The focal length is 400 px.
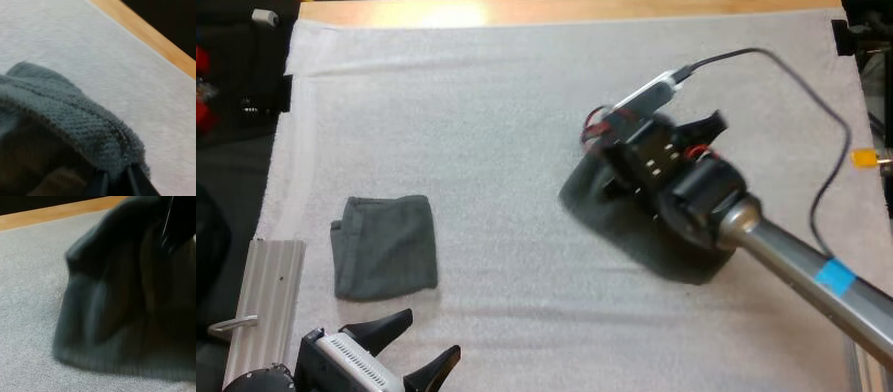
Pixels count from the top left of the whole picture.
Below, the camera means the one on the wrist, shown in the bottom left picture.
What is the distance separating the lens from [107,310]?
0.521m

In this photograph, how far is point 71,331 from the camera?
542mm

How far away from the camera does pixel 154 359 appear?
20.70 inches

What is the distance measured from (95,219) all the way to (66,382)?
0.412m

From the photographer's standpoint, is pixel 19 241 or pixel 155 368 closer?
pixel 155 368

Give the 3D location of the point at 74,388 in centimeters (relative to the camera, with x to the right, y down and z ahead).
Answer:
(-3.0, 11.9, 49.9)

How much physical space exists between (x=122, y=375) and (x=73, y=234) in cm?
34.3

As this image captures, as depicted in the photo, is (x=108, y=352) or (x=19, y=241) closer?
(x=108, y=352)

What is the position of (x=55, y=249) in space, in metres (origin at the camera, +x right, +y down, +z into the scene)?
(-0.074, -0.079, 0.727)

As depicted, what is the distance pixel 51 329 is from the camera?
0.574 meters

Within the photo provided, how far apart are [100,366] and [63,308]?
9.9 centimetres

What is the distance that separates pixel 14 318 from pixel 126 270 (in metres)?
0.190

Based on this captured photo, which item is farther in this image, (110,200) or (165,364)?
(110,200)

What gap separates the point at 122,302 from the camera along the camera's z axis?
1.714 feet

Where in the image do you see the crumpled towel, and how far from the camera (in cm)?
(130, 322), 53.4 cm

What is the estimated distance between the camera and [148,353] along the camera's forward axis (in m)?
0.530

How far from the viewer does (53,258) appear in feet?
2.314

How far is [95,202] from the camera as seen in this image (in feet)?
2.935
